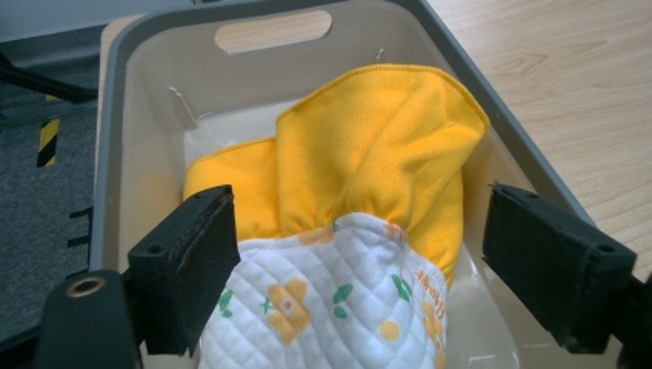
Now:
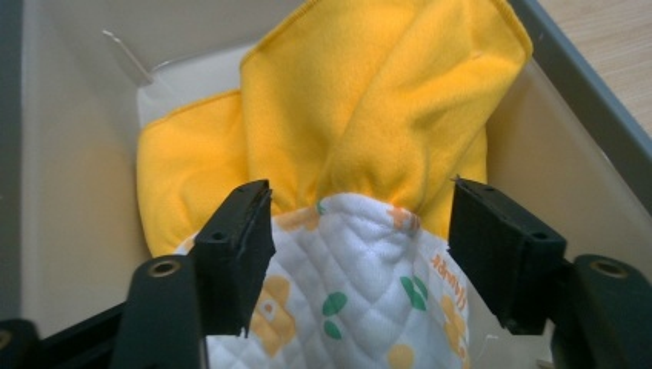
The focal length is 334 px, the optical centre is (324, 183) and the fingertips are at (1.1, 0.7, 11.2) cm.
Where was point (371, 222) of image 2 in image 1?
[372, 232]
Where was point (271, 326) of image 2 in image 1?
[288, 320]
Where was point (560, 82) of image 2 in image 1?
[511, 147]
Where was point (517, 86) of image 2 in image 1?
[482, 149]
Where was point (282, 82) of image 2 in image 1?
[309, 134]
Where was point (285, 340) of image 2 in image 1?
[300, 330]
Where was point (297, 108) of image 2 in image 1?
[320, 153]
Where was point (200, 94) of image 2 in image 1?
[237, 139]
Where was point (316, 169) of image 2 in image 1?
[332, 199]
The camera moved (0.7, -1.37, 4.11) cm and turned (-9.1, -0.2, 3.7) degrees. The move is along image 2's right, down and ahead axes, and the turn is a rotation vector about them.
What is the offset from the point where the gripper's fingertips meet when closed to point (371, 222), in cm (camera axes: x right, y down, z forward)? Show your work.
Same point in image 1: (372, 232)
Lens distortion: small
With the camera's turn undone = (372, 232) rotated by (9.1, 0.2, -3.7) degrees = (374, 175)
Disparity in y = 175 − 222 = -47 px
Pixels from centre = 175 − 183 = -8 px
Depth = (focal length × move down − pixels from centre × move ahead) ÷ disparity = (334 × (-1.37) − (-8) × 4.11) ÷ (-47) = (-457.58 − (-32.88)) ÷ (-47) = -424.7 ÷ (-47) = 9.0 cm
Right of the camera = (x − centre x) × depth ÷ focal length = (371 − 324) × 9.0 ÷ 334 = 1.3 cm
Down from the camera = (y − centre y) × depth ÷ focal length = (222 − 183) × 9.0 ÷ 334 = 1.1 cm
From the fingertips = (right, down, depth) − fingertips = (1.3, 1.1, 9.0) − (1.1, 0.7, 11.2) = (0.2, 0.4, -2.2) cm
If I closed now, would that point be between the fingertips? yes
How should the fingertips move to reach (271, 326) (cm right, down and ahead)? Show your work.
Same point in image 1: (288, 320)
Lens distortion: small
With the camera's turn undone = (288, 320) rotated by (9.1, 0.2, -3.7) degrees = (298, 263)
Disparity in y = 263 − 326 = -63 px
Pixels from centre = 263 − 183 = 80 px
Depth = (focal length × move down − pixels from centre × move ahead) ÷ disparity = (334 × (-1.37) − 80 × 4.11) ÷ (-63) = (-457.58 − 328.8) ÷ (-63) = -786.38 ÷ (-63) = 12.5 cm
Right of the camera = (x − centre x) × depth ÷ focal length = (271 − 324) × 12.5 ÷ 334 = -2.0 cm
Down from the camera = (y − centre y) × depth ÷ focal length = (326 − 183) × 12.5 ÷ 334 = 5.4 cm
From the fingertips = (right, down, depth) − fingertips = (-2.0, 5.4, 12.5) − (1.1, 0.7, 11.2) = (-3.1, 4.7, 1.3) cm
If I closed now, would that point be between the fingertips? no
